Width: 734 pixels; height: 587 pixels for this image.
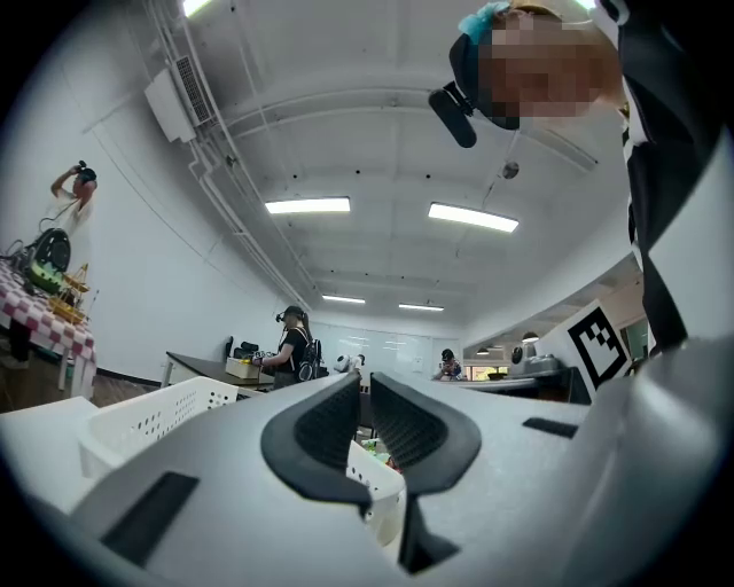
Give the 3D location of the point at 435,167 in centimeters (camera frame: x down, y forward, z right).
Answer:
(-173.4, 205.2, 98.5)

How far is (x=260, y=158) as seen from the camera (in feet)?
6.812

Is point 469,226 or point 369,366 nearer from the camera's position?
point 469,226

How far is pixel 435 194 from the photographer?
2443 mm

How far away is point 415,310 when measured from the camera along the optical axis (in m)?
5.536

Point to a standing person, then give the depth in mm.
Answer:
(293, 345), 1464 mm

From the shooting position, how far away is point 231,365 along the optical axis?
132.5cm

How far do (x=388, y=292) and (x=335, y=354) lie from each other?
262.2 cm

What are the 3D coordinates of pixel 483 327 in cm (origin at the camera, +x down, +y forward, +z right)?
(102.4, 412.9, 320.9)

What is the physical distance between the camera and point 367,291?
573.6cm

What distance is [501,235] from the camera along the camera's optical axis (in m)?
2.883

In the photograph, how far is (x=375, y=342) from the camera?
16.838 ft

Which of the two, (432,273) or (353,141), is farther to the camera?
(432,273)

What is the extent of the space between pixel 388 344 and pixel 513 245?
165.14 inches

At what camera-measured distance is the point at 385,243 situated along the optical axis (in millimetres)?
3712

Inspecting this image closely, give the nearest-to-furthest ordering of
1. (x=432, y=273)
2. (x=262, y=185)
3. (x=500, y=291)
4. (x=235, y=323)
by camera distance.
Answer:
(x=262, y=185) → (x=235, y=323) → (x=500, y=291) → (x=432, y=273)

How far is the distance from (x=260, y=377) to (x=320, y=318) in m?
3.952

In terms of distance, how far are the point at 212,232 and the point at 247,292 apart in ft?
4.913
